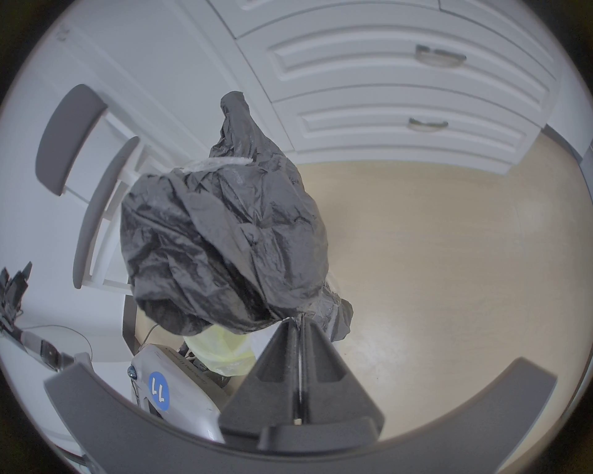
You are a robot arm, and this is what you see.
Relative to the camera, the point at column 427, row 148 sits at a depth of 356 millimeters.
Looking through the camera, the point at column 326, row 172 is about 528 millimeters away.
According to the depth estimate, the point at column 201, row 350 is 198 millimeters from the camera.
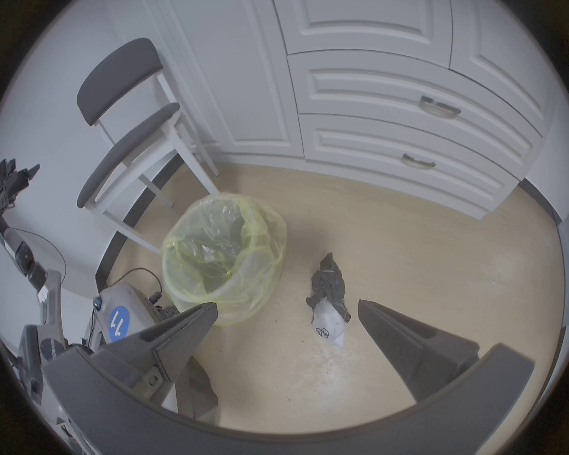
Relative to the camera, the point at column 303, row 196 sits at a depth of 589 millimeters.
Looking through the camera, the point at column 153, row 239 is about 675 millimeters away.
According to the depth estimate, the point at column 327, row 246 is 473 millimeters from the camera.
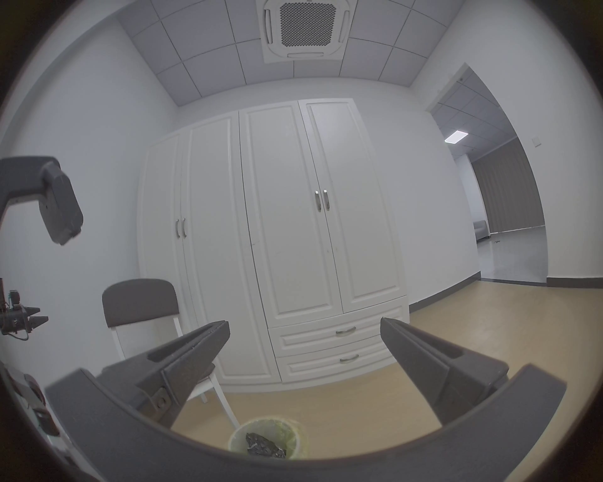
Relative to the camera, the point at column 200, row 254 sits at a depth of 785 millimeters.
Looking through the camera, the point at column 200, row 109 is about 1240 millimeters away.
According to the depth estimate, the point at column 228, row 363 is 744 millimeters from the camera.
